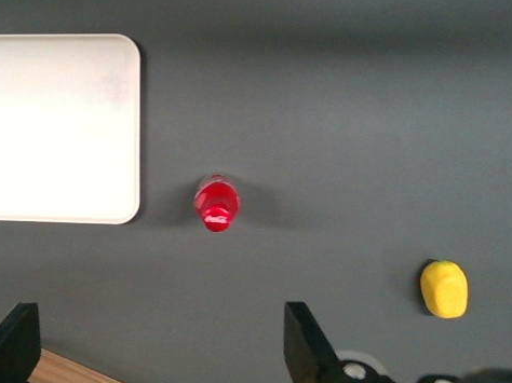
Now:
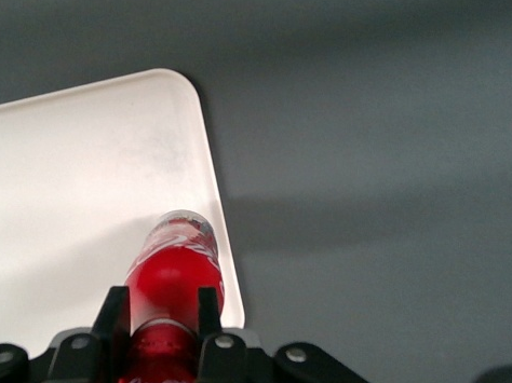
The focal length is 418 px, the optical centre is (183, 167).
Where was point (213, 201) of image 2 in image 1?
[135, 126]
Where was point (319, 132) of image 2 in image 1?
[211, 97]
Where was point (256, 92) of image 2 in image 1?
[177, 63]
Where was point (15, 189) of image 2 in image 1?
[14, 90]
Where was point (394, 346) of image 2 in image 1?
[233, 250]
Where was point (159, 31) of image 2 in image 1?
[125, 12]
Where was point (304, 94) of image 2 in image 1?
[206, 71]
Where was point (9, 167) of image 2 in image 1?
[13, 76]
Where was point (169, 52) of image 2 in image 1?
[129, 26]
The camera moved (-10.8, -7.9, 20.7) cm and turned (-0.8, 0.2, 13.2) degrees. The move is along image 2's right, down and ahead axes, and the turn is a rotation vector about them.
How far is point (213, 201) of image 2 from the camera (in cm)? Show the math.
Same point in image 1: (135, 126)
Lens distortion: small
Without the rotation = (135, 126) rotated by (0.8, -0.2, -13.2) degrees = (125, 132)
Shift in x = 125 − 213 = -88 px
Pixels from centre = 125 − 183 = -58 px
Depth = (focal length × move right − pixels from centre × move ahead) ÷ shift = (418 × (-10.8) − (-58) × 20.7) ÷ (-88) = (-4514.4 − (-1200.6)) ÷ (-88) = -3313.8 ÷ (-88) = 37.7 cm
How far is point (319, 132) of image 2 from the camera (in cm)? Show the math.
Same point in image 1: (211, 97)
Lens distortion: small
Without the rotation = (211, 97) rotated by (0.8, -0.2, -13.2) degrees = (192, 87)
Shift in x = 192 − 319 = -127 px
Pixels from centre = 192 − 183 = 9 px
Depth = (focal length × move right − pixels from centre × move ahead) ÷ shift = (418 × (-10.8) − 9 × 20.7) ÷ (-127) = (-4514.4 − 186.3) ÷ (-127) = -4700.7 ÷ (-127) = 37.0 cm
